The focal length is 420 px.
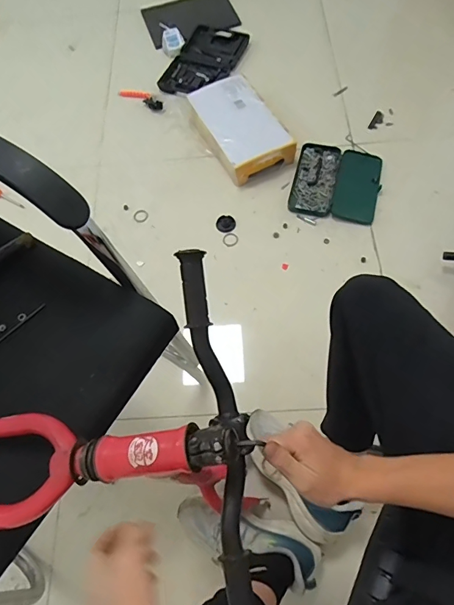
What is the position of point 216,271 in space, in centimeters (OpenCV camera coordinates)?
(-2.9, -8.2, 112.4)

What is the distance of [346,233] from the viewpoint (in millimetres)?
1175

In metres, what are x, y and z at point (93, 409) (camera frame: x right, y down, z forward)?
(-0.168, 0.135, 0.530)

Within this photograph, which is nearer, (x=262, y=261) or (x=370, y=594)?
(x=370, y=594)

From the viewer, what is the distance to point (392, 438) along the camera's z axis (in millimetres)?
542

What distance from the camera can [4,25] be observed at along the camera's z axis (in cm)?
160.3

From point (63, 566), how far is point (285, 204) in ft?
3.407

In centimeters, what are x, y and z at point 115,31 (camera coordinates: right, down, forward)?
(-41.7, -101.6, 157.6)

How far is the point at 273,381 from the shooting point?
0.987 m

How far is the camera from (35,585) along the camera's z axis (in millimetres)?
792

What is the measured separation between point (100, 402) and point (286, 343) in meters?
0.594

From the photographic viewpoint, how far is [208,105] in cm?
127.6

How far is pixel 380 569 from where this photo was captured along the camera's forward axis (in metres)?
0.517

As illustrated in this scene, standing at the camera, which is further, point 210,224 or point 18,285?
point 210,224

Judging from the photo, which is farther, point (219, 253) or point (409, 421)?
point (219, 253)

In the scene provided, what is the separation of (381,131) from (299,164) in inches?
11.46

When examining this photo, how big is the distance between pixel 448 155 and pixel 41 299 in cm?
120.9

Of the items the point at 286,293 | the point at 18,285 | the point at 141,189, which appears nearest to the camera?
the point at 18,285

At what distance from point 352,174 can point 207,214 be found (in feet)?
1.455

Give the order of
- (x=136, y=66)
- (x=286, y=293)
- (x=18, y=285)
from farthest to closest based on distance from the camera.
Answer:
(x=136, y=66) > (x=286, y=293) > (x=18, y=285)

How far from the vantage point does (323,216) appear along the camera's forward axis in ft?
3.920

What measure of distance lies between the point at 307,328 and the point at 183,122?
0.777m

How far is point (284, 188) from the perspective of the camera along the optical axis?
123.7 centimetres
